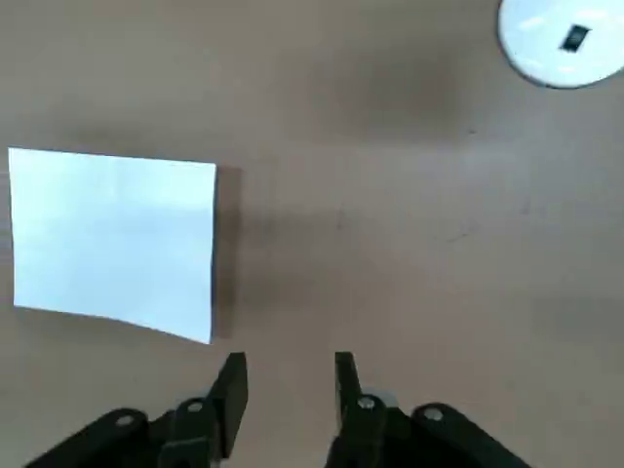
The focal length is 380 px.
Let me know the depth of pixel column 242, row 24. 16.4 inches
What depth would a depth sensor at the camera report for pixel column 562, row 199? 15.1 inches
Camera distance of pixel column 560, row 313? 15.6 inches
